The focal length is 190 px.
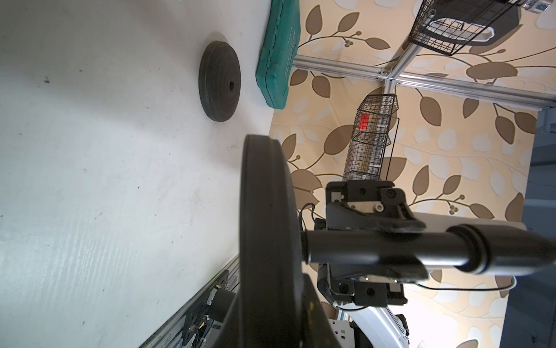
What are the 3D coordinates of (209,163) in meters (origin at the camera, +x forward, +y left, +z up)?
(0.347, 0.121, 0.018)

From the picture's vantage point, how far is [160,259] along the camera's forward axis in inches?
10.56

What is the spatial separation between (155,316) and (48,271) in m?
0.190

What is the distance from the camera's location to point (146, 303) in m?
0.260

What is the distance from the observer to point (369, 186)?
0.672 ft

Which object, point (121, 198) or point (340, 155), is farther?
point (340, 155)

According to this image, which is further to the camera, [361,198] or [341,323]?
[361,198]

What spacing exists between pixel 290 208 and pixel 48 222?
18.2cm

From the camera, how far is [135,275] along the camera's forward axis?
0.756 ft

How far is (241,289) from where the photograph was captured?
6.2 cm

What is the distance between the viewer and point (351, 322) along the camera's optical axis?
0.347m

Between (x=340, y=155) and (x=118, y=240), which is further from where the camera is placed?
(x=340, y=155)

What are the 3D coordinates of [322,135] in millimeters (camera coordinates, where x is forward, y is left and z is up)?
(780, -180, 145)

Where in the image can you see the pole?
[355, 250]

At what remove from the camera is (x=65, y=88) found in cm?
13.2

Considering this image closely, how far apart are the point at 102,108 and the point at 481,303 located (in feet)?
3.623

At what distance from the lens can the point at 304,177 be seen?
779mm

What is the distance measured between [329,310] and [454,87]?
3.130 feet
